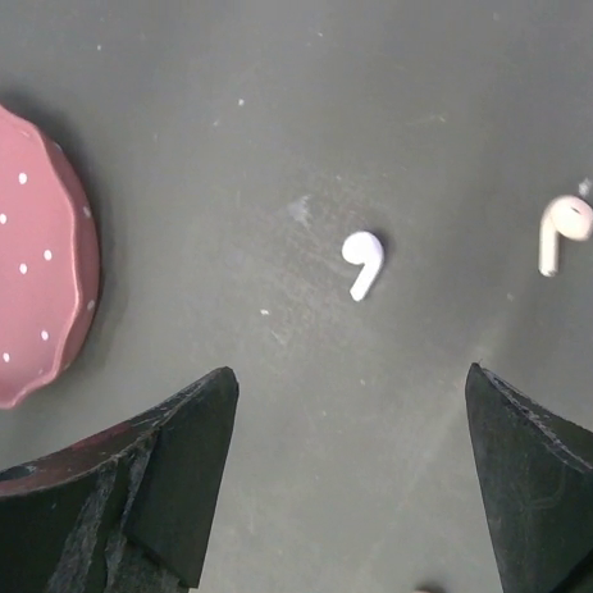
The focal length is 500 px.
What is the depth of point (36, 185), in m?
0.30
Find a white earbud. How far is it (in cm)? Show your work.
Location: (570, 218)
Endpoints: (539, 252), (586, 203)
Apparent size = √((586 - 539)² + (252 - 203)²) = 68 px
Real size ≈ 2.5 cm
Depth = focal length × real size / apparent size = 500 × 2.5 / 68 = 18.4 cm
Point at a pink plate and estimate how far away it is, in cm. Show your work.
Location: (26, 246)
Endpoints: (26, 122), (26, 395)
Apparent size = 395 - 122 = 273 px
Real size ≈ 16.3 cm
Depth = focal length × real size / apparent size = 500 × 16.3 / 273 = 29.9 cm
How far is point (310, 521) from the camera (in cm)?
26.5
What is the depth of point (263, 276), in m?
0.26
